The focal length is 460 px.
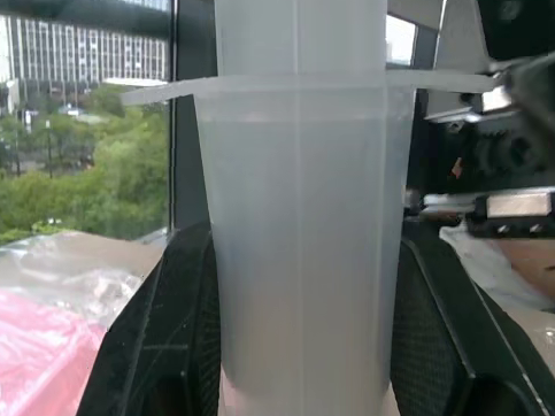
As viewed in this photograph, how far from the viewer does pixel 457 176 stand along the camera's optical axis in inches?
6.40

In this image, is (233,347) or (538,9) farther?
(538,9)

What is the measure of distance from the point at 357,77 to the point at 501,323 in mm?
40

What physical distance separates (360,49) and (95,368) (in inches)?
2.36

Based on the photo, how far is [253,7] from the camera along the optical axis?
0.070 meters

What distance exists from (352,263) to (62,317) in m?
0.397

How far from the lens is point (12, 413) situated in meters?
0.292

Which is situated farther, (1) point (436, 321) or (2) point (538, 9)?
(2) point (538, 9)

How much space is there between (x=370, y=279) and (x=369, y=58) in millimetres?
35

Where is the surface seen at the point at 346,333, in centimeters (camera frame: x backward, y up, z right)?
(-7.8, -2.1, 1.2)

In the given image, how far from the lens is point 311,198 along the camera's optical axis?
0.070 metres

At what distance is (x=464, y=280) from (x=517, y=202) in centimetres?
9.2

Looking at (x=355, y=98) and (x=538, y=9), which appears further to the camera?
(x=538, y=9)

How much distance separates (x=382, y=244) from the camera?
75 mm

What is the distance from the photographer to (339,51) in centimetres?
7.0

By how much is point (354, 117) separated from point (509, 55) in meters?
0.125

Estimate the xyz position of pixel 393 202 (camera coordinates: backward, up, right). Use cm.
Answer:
(-7.4, 0.1, 1.9)

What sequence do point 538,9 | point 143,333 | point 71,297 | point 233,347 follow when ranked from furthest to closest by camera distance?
point 71,297
point 538,9
point 233,347
point 143,333

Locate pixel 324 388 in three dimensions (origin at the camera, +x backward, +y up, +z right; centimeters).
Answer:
(-8.2, -3.2, 0.8)

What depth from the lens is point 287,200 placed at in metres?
0.071

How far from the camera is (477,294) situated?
0.068 metres

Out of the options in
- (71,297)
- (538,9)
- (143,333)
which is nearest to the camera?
(143,333)

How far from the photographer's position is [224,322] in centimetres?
8.4
